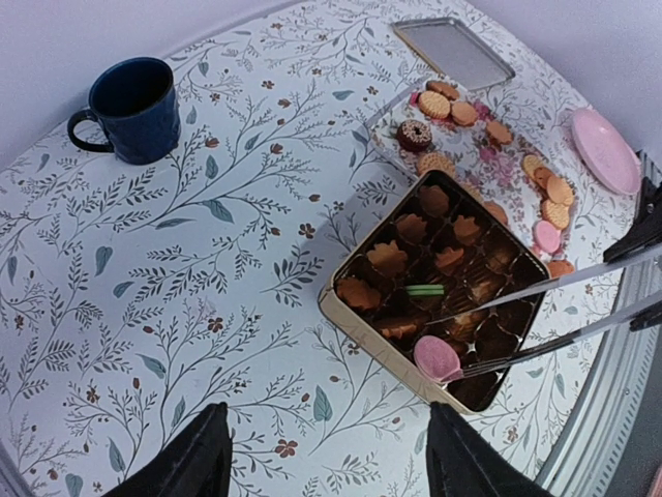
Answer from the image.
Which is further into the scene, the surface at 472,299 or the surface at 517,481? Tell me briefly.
the surface at 472,299
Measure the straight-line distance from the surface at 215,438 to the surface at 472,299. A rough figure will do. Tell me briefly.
294mm
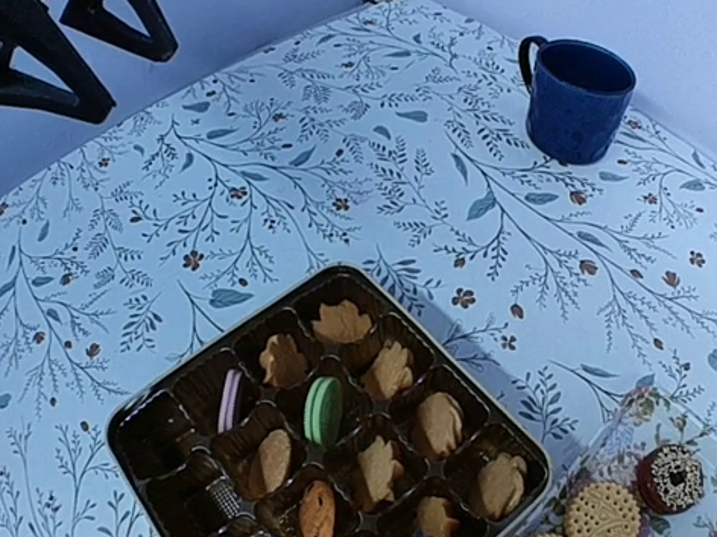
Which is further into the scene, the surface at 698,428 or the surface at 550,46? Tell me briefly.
the surface at 550,46
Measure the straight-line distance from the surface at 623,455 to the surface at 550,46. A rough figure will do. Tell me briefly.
341mm
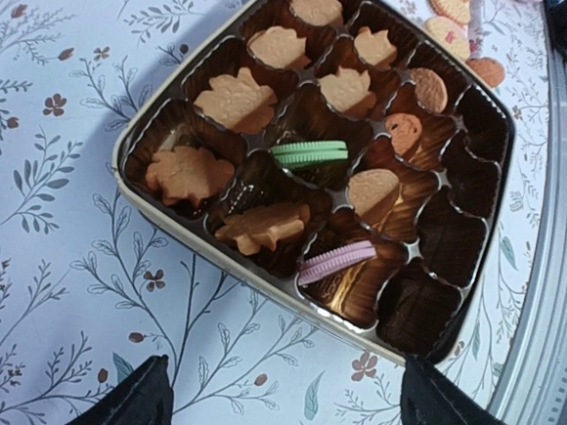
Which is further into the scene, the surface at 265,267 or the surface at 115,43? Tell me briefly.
the surface at 115,43
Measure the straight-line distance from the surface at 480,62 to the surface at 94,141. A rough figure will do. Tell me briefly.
303mm
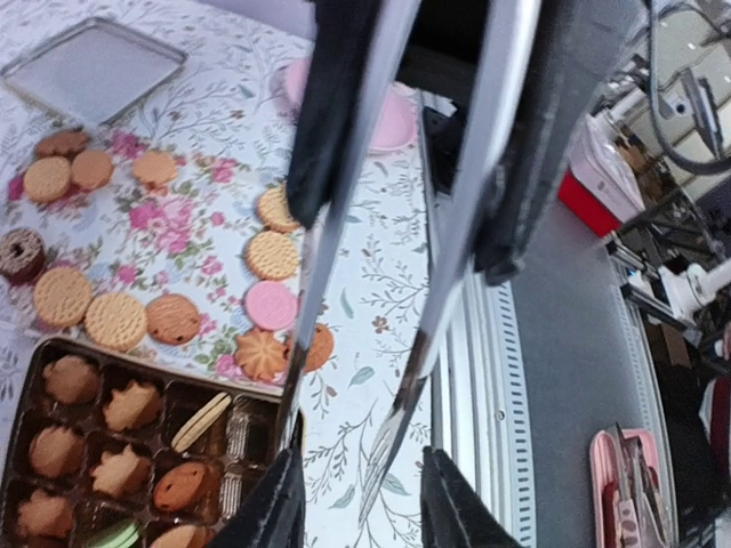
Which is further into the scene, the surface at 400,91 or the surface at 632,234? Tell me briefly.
the surface at 632,234
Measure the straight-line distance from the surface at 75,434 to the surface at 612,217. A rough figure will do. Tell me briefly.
899mm
